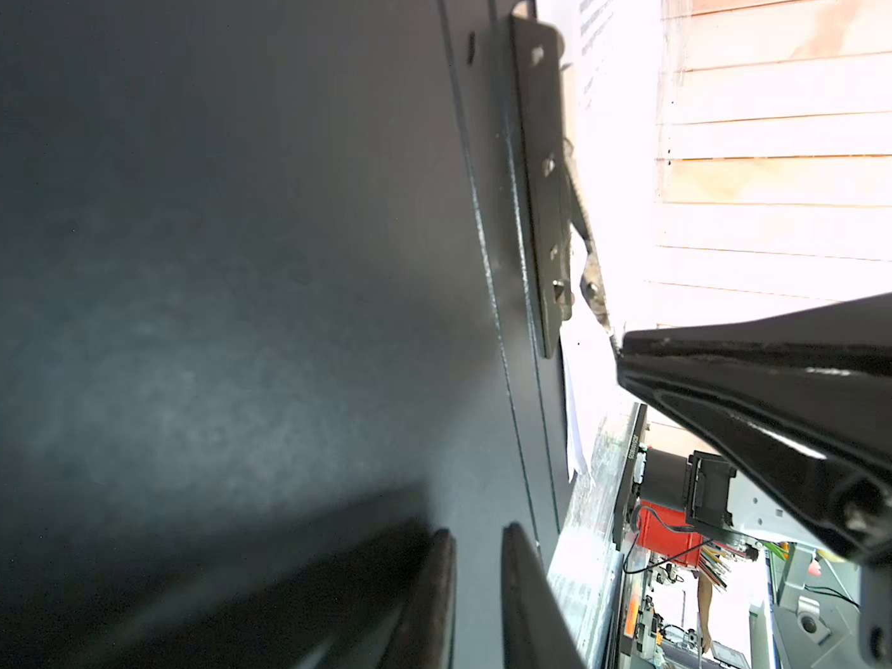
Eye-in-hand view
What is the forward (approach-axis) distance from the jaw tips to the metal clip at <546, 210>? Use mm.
44 mm.

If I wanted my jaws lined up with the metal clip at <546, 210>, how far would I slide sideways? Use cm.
Right by 1.8 cm.

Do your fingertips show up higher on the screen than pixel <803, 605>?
Yes.

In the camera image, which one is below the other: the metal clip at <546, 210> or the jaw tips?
The jaw tips.

